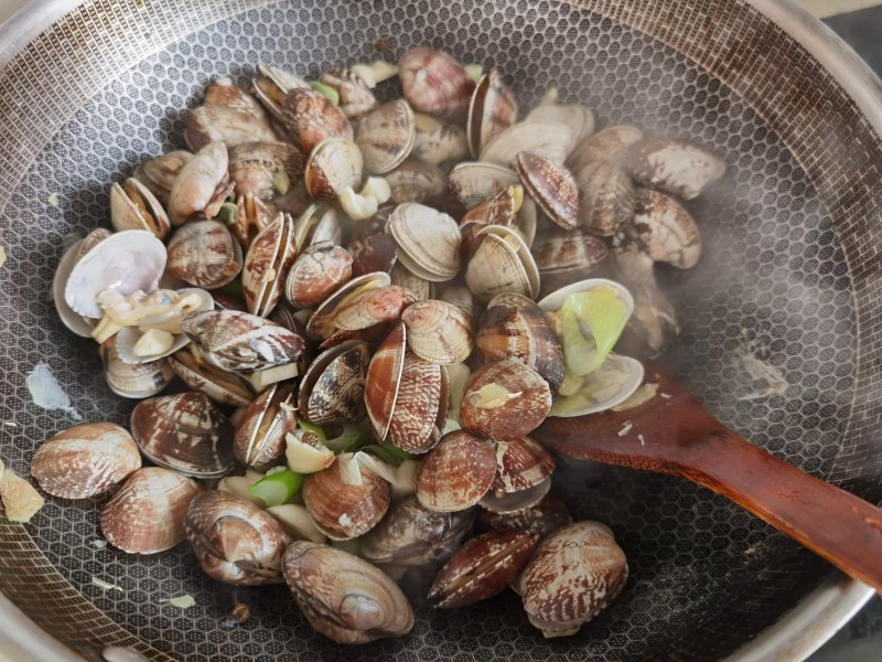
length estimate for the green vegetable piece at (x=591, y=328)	0.03 metres.
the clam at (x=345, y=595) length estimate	0.04 metres.
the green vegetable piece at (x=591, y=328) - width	0.02 metres.
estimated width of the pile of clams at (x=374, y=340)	0.23 metres.
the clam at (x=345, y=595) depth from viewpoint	0.25 metres.
